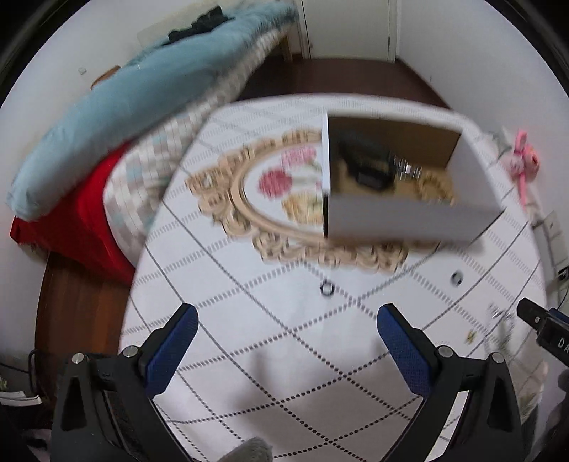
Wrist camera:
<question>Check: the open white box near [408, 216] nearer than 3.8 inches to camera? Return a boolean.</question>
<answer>False</answer>
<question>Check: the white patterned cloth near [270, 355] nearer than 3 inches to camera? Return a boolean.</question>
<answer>False</answer>
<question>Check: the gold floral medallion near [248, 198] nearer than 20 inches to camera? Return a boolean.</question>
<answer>True</answer>
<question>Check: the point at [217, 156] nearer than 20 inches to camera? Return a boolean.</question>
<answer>True</answer>
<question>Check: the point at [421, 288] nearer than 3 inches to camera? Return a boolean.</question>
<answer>False</answer>
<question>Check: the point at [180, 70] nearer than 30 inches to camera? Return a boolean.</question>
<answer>True</answer>
